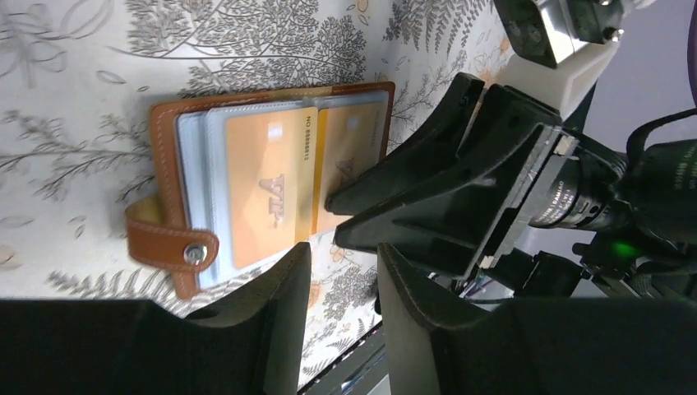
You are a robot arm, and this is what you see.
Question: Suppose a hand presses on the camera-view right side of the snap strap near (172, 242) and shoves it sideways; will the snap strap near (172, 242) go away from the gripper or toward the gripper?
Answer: Away from the gripper

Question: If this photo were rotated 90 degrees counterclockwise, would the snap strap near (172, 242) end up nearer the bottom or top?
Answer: Bottom

